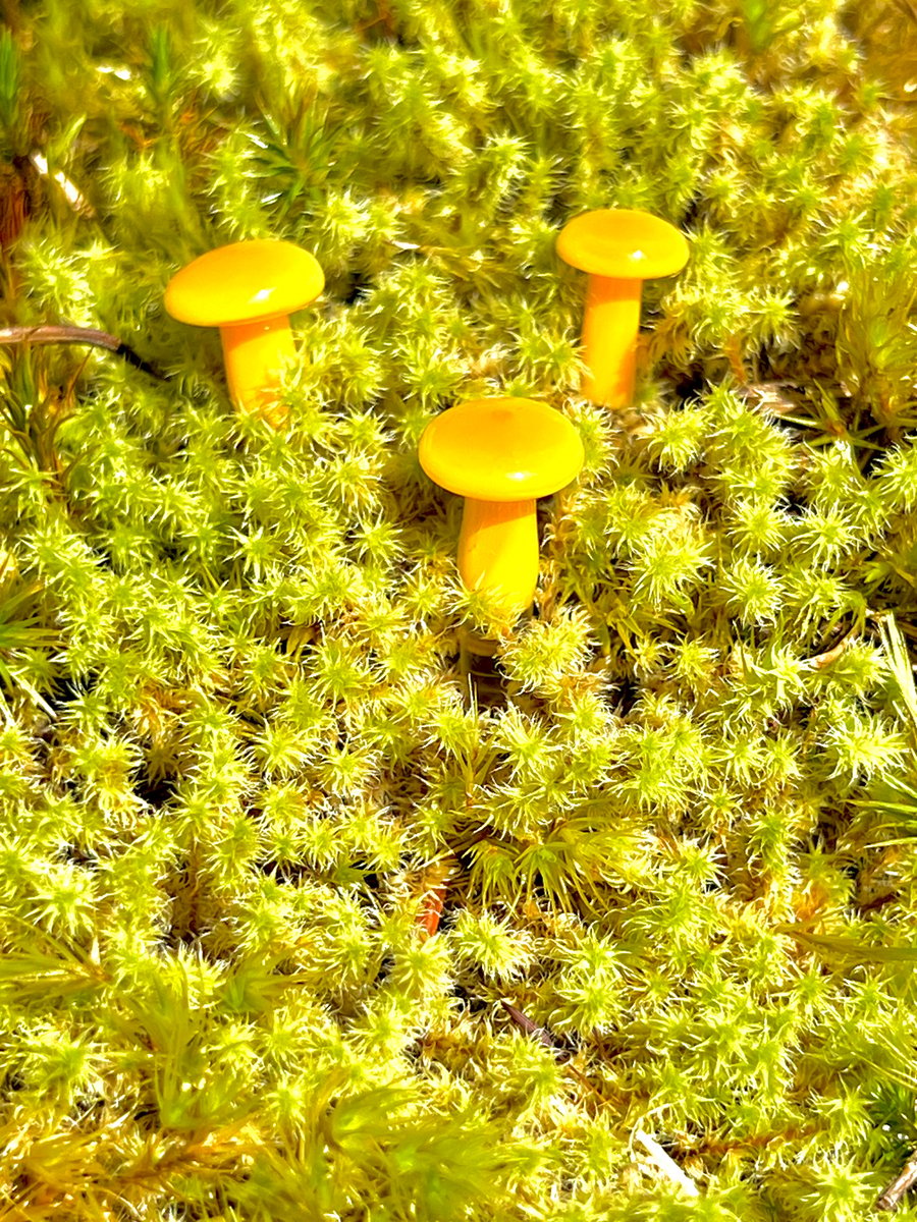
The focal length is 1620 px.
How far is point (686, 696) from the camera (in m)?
0.294
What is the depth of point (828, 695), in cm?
28.8
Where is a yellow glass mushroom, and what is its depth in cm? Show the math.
Location: (501, 487)
Edge pixels: (499, 398), (501, 609)
Size in pixels = √((501 - 499)² + (609 - 398)²) = 211 px
Real size ≈ 3.6 cm
Depth = focal length · real size / size in pixels = 1620 · 3.6 / 211 = 27.6 cm
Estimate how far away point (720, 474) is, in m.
0.299
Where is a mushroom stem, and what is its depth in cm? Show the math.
Location: (611, 338)
Edge pixels: (607, 405), (613, 279)
Size in pixels = √((613 - 607)² + (405 - 279)²) = 126 px
Real size ≈ 2.4 cm
Depth = focal length · real size / size in pixels = 1620 · 2.4 / 126 = 30.9 cm
